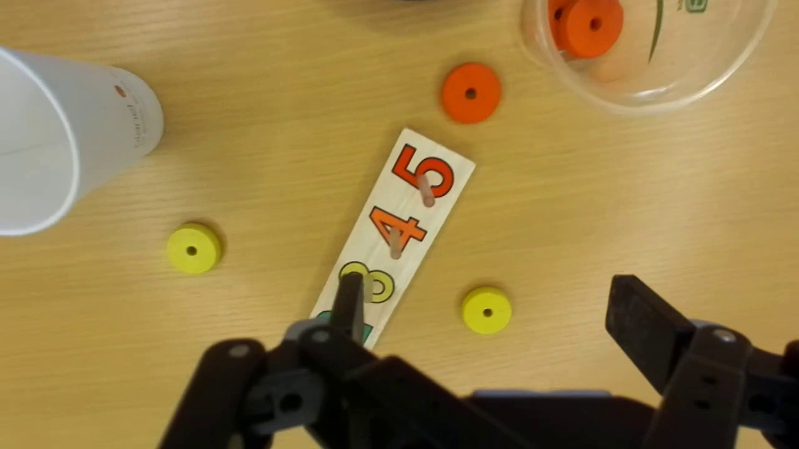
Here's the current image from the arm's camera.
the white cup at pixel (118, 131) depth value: 24.2 centimetres
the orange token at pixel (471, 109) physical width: 3.9 centimetres
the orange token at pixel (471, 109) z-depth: 29.1 centimetres
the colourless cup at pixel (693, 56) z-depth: 28.8 centimetres
